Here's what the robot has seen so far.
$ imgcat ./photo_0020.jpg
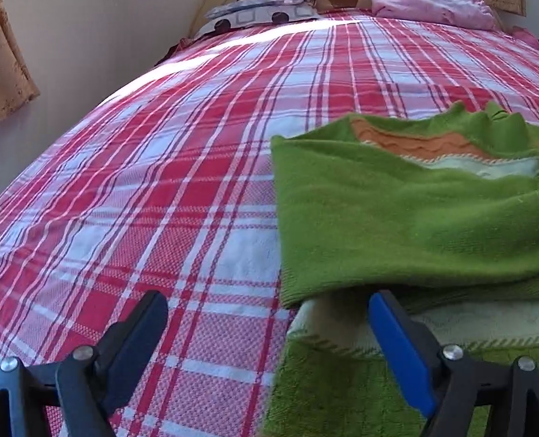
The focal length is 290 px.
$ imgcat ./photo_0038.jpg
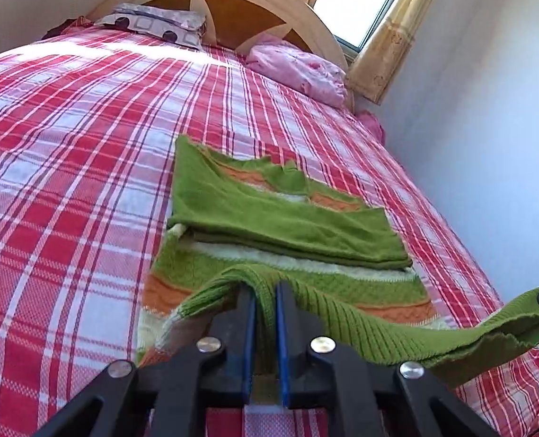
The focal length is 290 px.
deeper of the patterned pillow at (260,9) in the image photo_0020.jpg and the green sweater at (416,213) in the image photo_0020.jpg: the patterned pillow
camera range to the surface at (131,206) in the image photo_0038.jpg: 31 cm
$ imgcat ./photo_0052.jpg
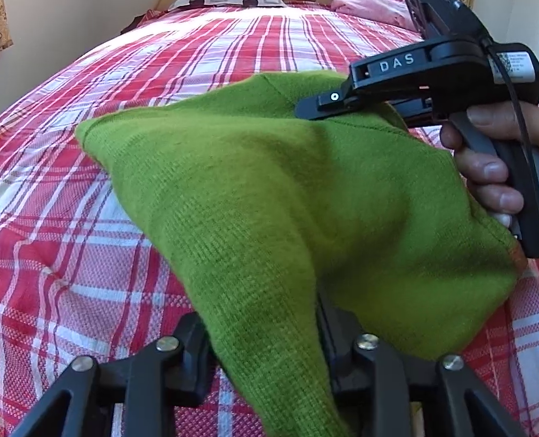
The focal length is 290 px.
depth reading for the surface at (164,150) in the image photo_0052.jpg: 13 cm
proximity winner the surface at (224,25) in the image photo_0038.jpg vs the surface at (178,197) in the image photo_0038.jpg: the surface at (178,197) in the image photo_0038.jpg
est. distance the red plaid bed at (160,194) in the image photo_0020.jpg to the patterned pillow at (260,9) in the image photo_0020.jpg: 128 cm
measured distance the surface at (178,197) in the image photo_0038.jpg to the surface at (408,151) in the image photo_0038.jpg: 228 cm
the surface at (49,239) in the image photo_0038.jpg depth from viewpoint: 22 cm
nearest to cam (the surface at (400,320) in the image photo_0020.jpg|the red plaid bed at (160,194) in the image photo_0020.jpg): the surface at (400,320) in the image photo_0020.jpg
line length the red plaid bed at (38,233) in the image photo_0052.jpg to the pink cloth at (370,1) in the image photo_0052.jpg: 158 cm
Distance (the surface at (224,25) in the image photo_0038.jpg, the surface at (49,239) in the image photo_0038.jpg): 174 cm
